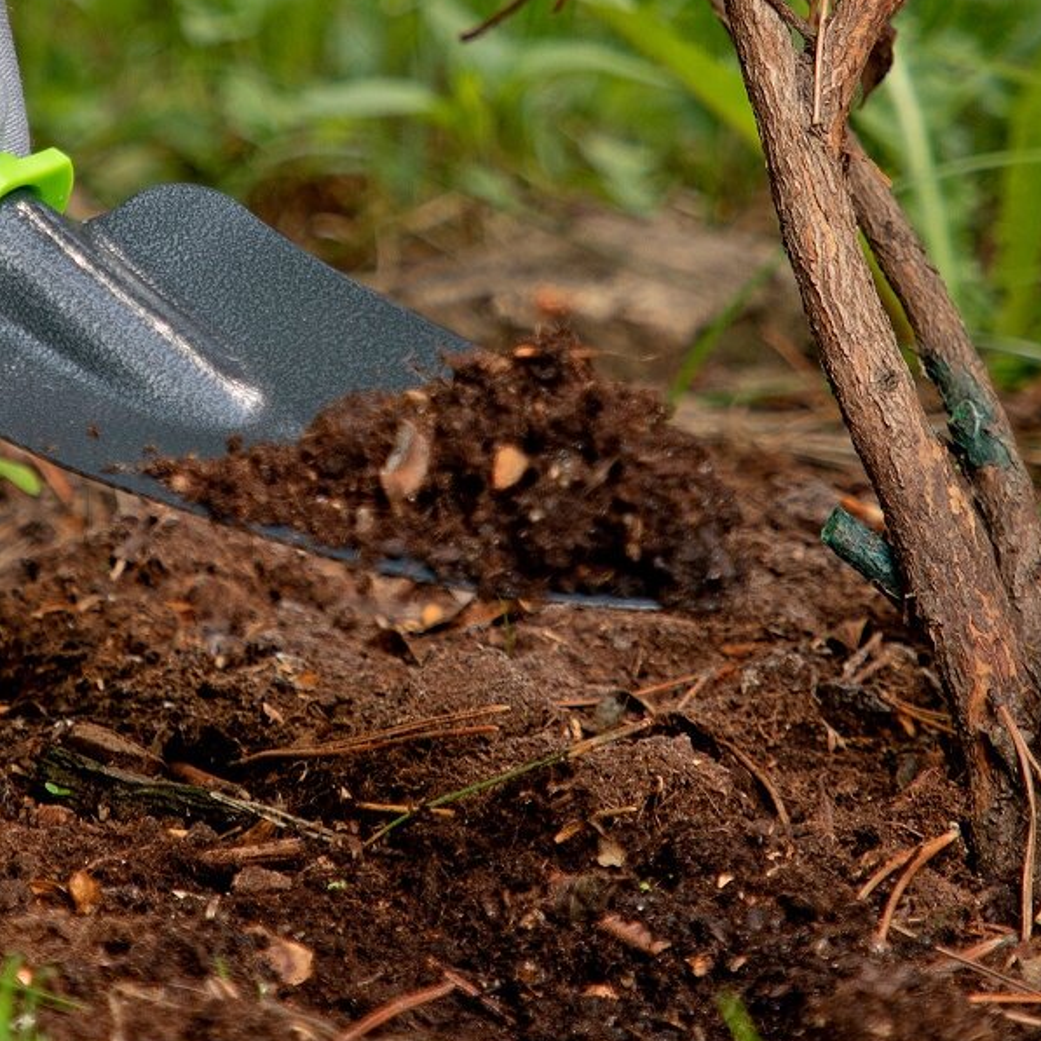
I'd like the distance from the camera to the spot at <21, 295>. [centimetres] Around 71.5 centimetres
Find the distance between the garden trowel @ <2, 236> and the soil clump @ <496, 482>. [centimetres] Around 10.3 centimetres
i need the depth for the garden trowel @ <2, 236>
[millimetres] Around 715 millimetres
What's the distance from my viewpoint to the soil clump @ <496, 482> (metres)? Around 0.744 metres
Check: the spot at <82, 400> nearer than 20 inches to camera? No
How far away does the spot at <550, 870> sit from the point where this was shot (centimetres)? Around 67.9 centimetres
